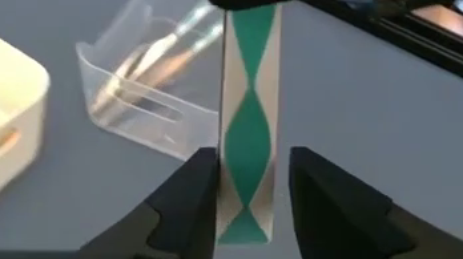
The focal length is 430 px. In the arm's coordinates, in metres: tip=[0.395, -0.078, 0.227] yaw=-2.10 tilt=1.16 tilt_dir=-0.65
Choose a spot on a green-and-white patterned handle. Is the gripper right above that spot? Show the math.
Green-and-white patterned handle: pixel (246, 112)
Going straight down, the gripper lands at: (251, 164)
Gap right in the picture ≈ -0.008 m
Gap up in the picture ≈ 0.001 m
Picture right, in the arm's axes = (cos(yaw), sin(yaw)) = (cos(-2.10), sin(-2.10)) = (-0.505, -0.863)
Picture up, in the arm's axes = (-sin(yaw), cos(yaw)) = (0.863, -0.505)
Move = gap right × picture right + gap up × picture up = -0.008 × (-0.505, -0.863) + 0.001 × (0.863, -0.505) = (0.005, 0.006) m
New position = tip + move = (0.395, -0.078) + (0.005, 0.006) = (0.400, -0.072) m
Distance to move = √(0.005² + 0.006²) = 0.008 m
Lined up (within 0.02 m)? 0.008 < 0.02, so yes
